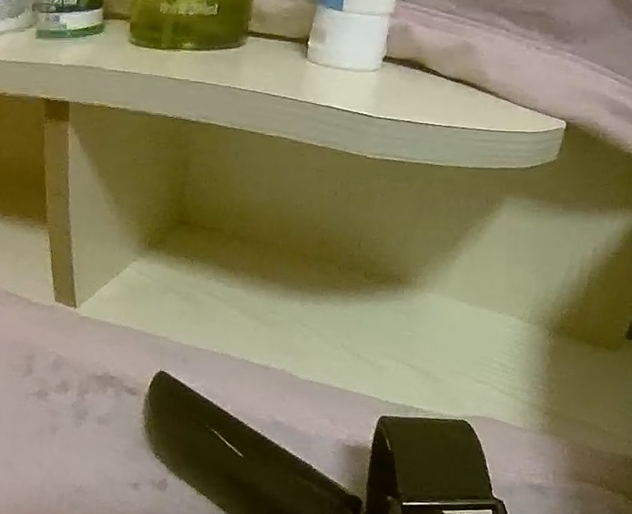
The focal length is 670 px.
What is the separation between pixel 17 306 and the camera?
254 millimetres

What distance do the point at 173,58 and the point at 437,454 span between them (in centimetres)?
16.3

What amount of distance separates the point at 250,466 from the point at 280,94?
0.11 metres

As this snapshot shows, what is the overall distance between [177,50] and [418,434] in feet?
0.54

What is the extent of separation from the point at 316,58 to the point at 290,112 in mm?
49

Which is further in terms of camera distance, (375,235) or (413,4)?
(375,235)

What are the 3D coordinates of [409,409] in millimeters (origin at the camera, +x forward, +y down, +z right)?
(225, 52, 31)

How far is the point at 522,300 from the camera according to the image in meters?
0.29

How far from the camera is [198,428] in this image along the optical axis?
0.18 metres

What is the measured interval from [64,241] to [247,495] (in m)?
0.14

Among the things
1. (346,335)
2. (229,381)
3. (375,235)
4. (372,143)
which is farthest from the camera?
(375,235)

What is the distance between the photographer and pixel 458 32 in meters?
0.24

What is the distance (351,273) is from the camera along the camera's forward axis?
1.025 feet

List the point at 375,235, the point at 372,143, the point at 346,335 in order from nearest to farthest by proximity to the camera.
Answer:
1. the point at 372,143
2. the point at 346,335
3. the point at 375,235

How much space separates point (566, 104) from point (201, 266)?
0.550 ft

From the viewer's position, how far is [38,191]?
1.174ft

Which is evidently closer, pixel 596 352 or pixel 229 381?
pixel 229 381

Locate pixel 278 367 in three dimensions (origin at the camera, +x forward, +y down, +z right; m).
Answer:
(0.246, 0.040, -0.014)

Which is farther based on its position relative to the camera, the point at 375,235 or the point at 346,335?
the point at 375,235

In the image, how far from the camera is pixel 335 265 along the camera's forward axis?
0.32 m

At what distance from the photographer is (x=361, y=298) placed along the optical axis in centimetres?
29.5

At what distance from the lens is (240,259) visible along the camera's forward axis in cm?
31.2

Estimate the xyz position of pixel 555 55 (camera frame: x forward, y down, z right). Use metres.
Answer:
(0.230, -0.077, 0.083)
